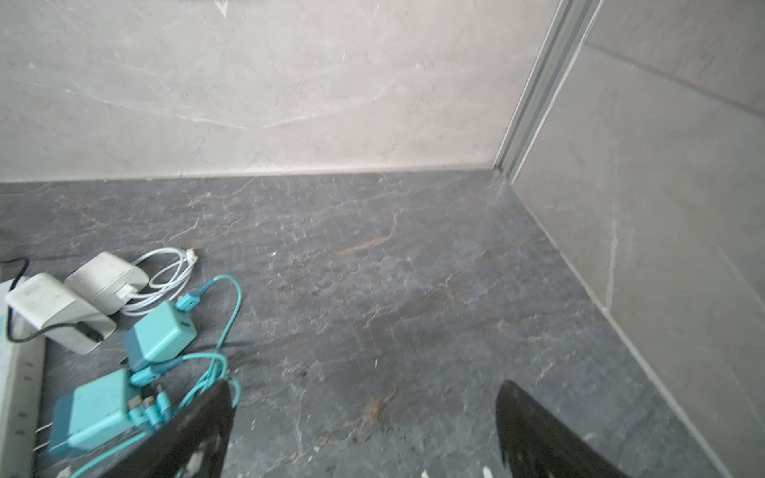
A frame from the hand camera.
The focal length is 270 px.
How far am I from the white charger plug at <107, 281>, measured at the fingertips?
[1] 45.9 centimetres
[2] 68.2 centimetres
[3] 30.9 centimetres
[4] 101.4 centimetres
[3]

How much space is there between your fingertips and the blue USB block at <163, 332>?
[1] 78.6 centimetres
[2] 22.5 centimetres
[3] 42.1 centimetres
[2]

